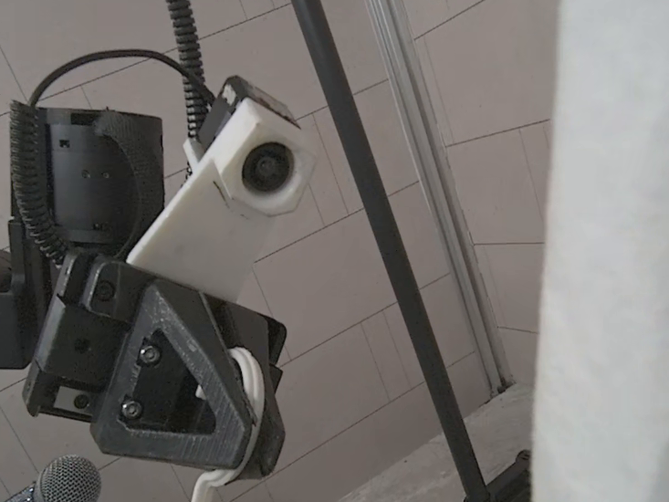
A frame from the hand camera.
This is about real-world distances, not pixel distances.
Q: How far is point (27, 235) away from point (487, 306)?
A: ~71.5 cm
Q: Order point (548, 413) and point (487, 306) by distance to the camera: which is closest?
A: point (548, 413)
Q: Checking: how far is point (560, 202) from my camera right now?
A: ~10.3 cm
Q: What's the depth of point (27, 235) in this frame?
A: ~32.7 cm
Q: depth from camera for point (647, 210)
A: ~8.8 cm
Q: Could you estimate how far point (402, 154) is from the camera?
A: ~88.0 cm
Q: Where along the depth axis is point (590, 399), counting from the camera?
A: ~10.1 cm
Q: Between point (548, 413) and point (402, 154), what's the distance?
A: ~78.3 cm
